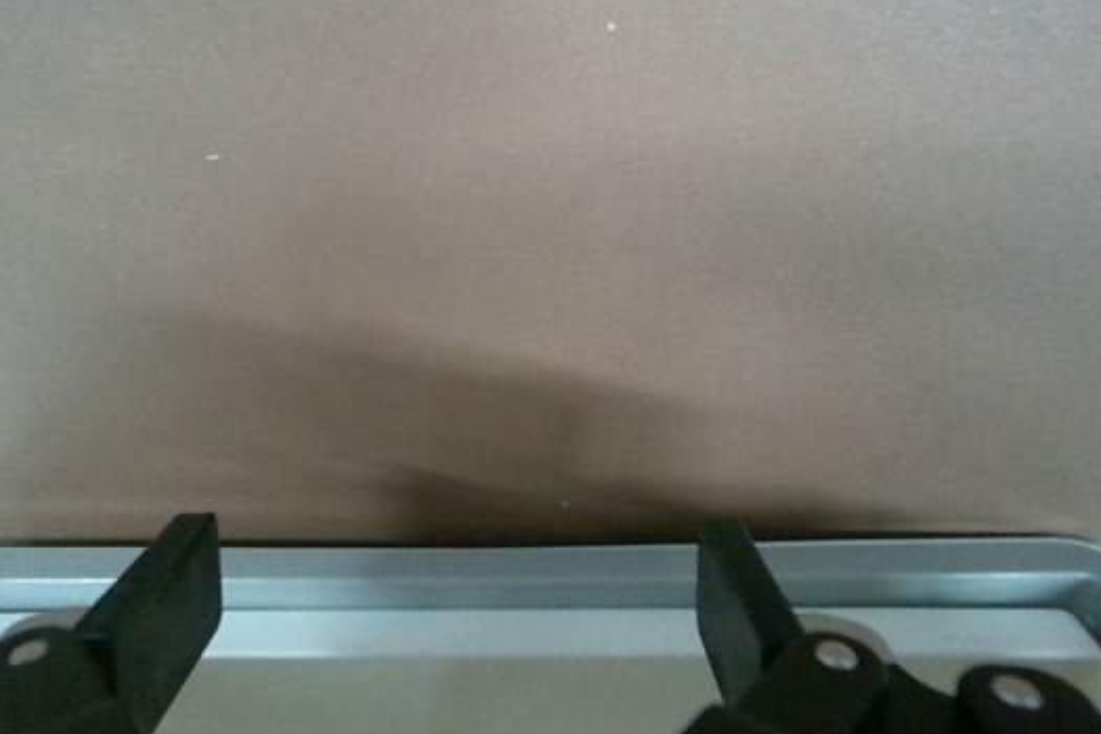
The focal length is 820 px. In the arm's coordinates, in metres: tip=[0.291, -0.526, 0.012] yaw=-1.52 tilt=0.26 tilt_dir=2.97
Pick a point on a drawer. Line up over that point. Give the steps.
Drawer: pixel (923, 575)
Spot straight below the gripper: (470, 493)
Gap right in the picture ≈ 0.098 m
Gap up in the picture ≈ -0.010 m
Picture right, in the arm's axes = (cos(yaw), sin(yaw)) = (cos(-1.52), sin(-1.52)) = (0.051, -0.999)
Picture up, in the arm's axes = (-sin(yaw), cos(yaw)) = (0.999, 0.051)
Move = gap right × picture right + gap up × picture up = 0.098 × (0.051, -0.999) + (-0.010) × (0.999, 0.051) = (-0.005, -0.098) m
Target = tip + move = (0.291, -0.526) + (-0.005, -0.098) = (0.286, -0.624) m
Distance to move = √((-0.005)² + (-0.098)²) = 0.098 m
Lined up before the move (within 0.02 m)? 0.098 ≥ 0.02, so no
